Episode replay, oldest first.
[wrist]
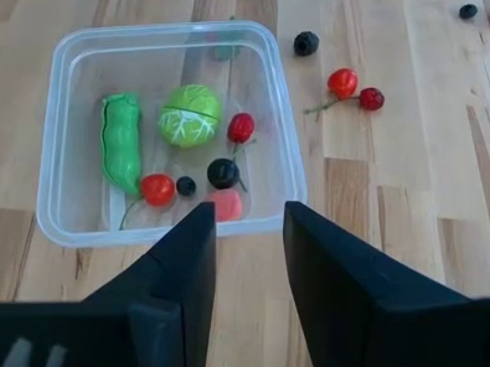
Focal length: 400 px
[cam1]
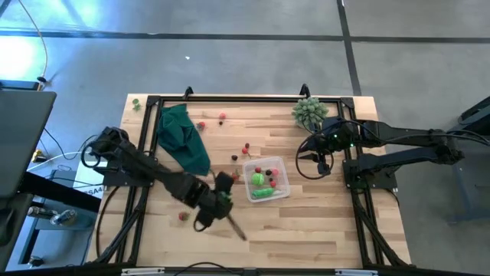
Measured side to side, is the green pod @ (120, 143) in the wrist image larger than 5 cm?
no
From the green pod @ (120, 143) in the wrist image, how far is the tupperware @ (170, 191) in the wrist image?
5.4 cm
